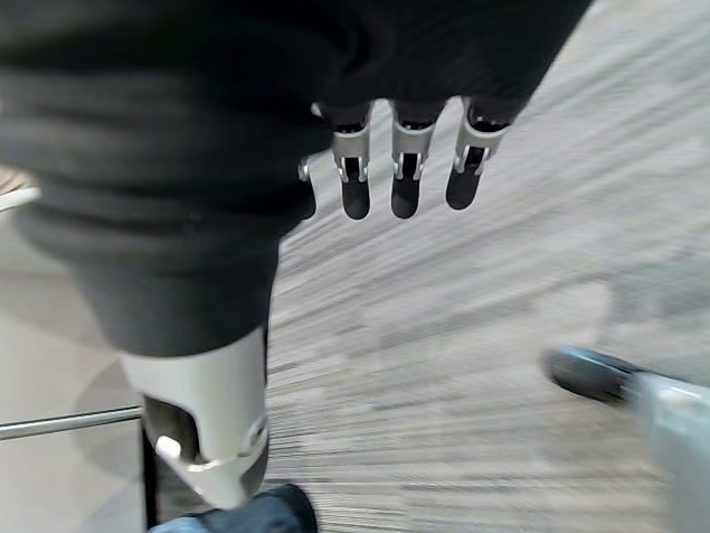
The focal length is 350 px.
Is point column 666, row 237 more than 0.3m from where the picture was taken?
yes
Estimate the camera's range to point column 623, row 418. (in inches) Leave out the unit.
20.5
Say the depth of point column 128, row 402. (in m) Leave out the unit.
1.119
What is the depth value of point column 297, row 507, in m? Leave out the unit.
0.781
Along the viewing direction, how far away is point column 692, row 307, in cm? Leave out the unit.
49.5
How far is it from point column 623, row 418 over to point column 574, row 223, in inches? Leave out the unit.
11.8
